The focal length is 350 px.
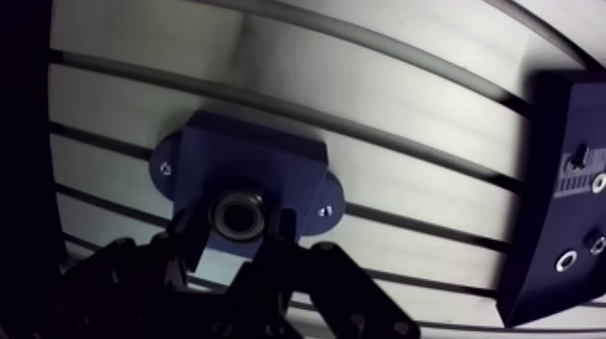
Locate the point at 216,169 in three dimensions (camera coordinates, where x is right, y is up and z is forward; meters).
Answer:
(-0.042, 0.005, 0.173)

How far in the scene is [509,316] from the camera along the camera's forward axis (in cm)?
22.9

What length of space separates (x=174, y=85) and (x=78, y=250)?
17.4 cm

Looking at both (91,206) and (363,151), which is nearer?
(363,151)

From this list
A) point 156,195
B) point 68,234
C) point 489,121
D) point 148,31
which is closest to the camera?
point 148,31

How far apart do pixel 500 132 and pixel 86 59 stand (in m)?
0.26

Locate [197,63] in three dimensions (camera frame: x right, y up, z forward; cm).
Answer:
(-5.3, 6.1, 16.9)

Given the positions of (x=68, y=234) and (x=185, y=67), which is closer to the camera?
(x=185, y=67)

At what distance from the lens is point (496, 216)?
215 millimetres

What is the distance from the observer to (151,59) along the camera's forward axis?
0.17 m

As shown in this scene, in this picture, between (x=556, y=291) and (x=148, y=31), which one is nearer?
(x=148, y=31)

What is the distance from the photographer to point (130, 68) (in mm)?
177

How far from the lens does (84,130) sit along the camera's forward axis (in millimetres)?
199

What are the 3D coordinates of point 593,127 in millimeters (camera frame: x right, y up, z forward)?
(200, 35, 170)

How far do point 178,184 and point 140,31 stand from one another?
8.7 cm

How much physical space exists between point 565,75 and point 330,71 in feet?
0.45

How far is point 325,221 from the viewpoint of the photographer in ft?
0.67

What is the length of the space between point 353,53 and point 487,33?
0.253 feet

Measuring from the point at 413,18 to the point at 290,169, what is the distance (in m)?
0.10

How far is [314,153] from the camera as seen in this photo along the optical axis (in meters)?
0.18

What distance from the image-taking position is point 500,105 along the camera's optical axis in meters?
0.18

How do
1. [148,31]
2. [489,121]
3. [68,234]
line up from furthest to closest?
[68,234] → [489,121] → [148,31]

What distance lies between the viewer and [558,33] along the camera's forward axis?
15.4 cm
